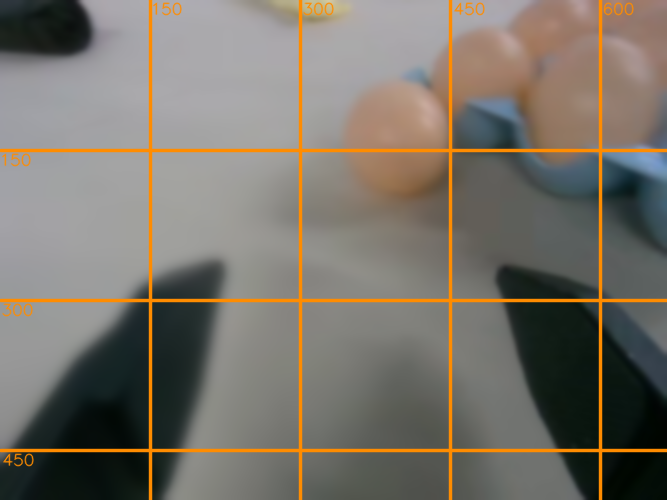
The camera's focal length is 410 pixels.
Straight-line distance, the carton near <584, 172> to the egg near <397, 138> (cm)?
around 6.3 centimetres
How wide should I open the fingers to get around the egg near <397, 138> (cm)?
around 3.8 centimetres
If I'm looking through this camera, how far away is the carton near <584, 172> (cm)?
around 13.5 centimetres
